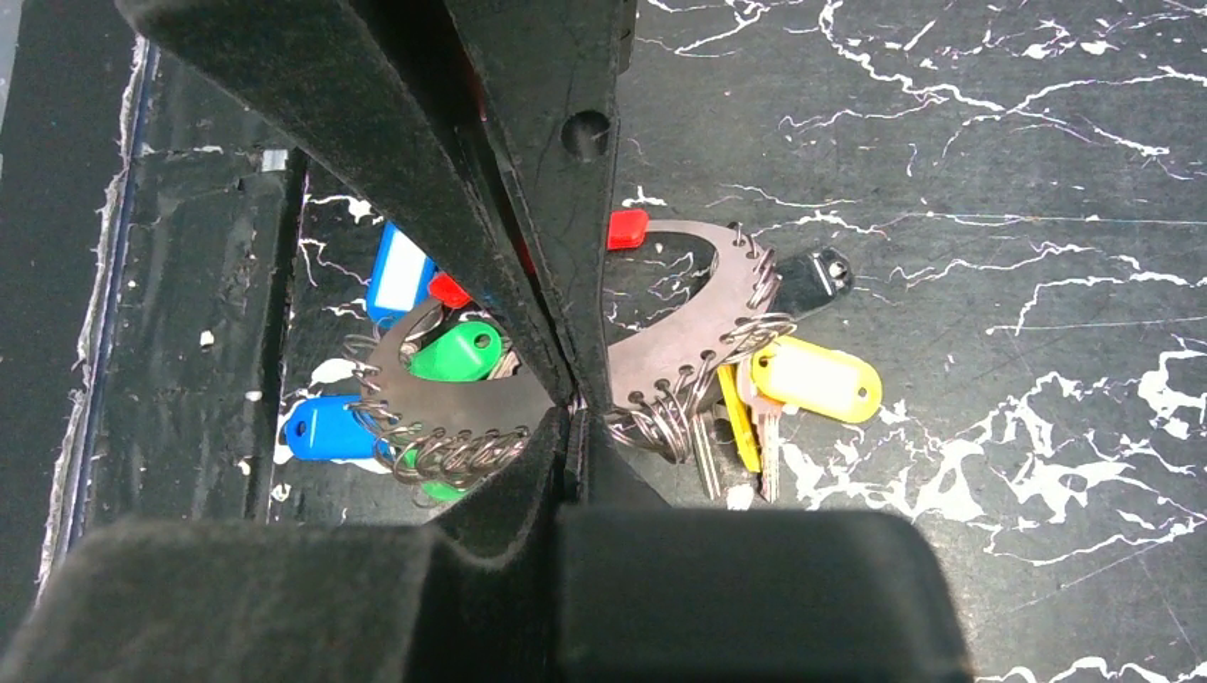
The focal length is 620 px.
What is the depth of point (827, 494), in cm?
21.3
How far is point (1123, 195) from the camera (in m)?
0.226
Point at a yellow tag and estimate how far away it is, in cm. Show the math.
Pixel: (814, 377)
Edges: (807, 408), (826, 349)
Size in pixels = √((826 − 807)² + (408 − 349)²) = 62 px
Real size ≈ 2.2 cm
Depth = focal length × real size ÷ size in pixels = 620 × 2.2 ÷ 62 = 22.0 cm
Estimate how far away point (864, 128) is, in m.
0.234
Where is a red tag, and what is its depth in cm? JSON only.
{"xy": [631, 221], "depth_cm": 22.3}
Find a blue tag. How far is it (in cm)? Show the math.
Pixel: (404, 269)
Edges: (373, 271), (426, 286)
Size in pixels = √((426 − 373)² + (286 − 271)²) = 55 px
Real size ≈ 2.0 cm
Depth = focal length × real size ÷ size in pixels = 620 × 2.0 ÷ 55 = 22.5 cm
